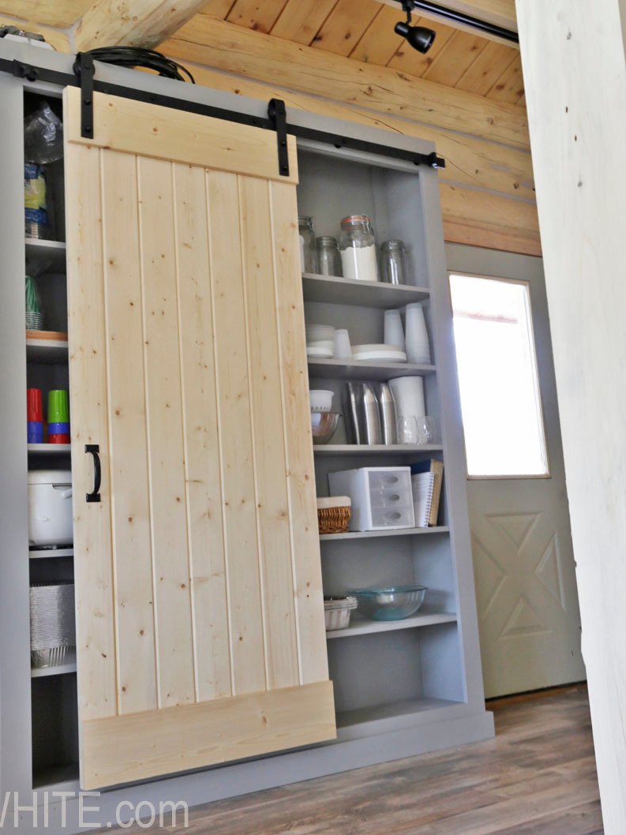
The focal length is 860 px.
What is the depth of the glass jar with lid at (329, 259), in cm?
322.9
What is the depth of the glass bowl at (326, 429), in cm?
308.6
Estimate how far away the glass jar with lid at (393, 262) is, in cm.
334.4
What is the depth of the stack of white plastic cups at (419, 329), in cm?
331.2
